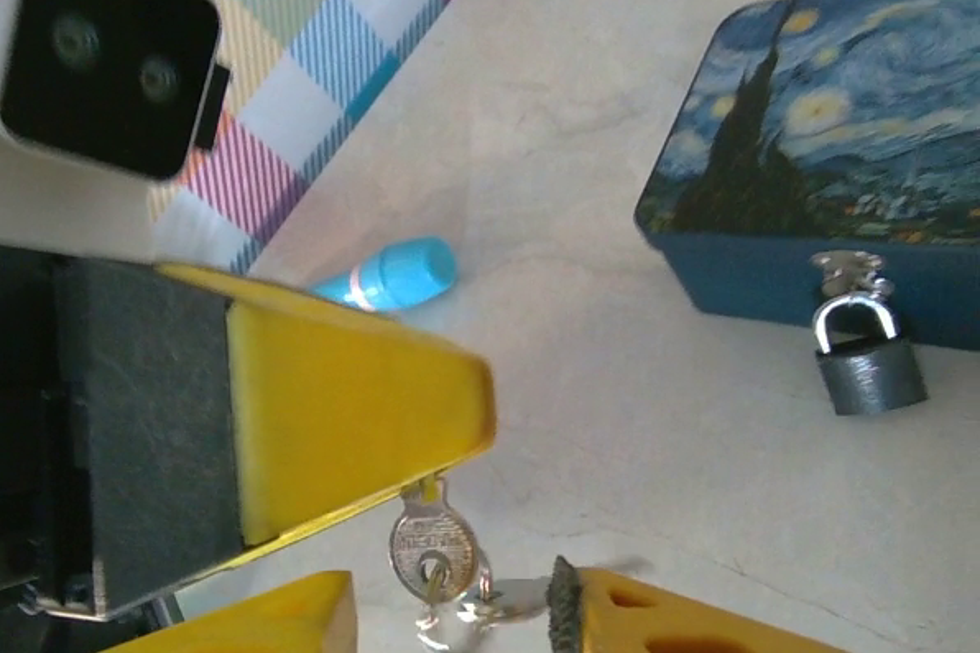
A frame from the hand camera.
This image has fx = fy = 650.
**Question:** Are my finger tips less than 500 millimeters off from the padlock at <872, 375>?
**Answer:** yes

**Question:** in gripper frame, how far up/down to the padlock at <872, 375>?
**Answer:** 4.1 centimeters down

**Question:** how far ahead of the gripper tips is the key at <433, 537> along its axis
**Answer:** roughly 1.6 centimeters

